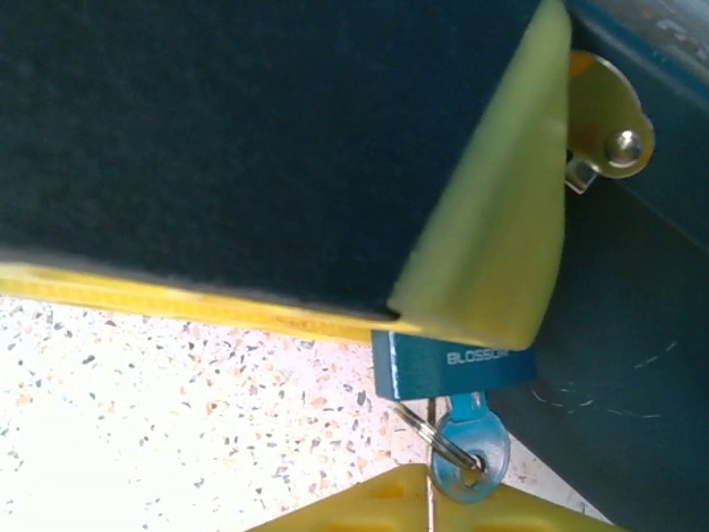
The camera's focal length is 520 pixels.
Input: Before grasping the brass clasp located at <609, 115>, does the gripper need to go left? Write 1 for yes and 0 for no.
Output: 0
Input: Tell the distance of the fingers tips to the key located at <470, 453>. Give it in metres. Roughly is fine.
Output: I'd put it at 0.02 m.
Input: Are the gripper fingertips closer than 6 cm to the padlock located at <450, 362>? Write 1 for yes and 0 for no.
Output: 1
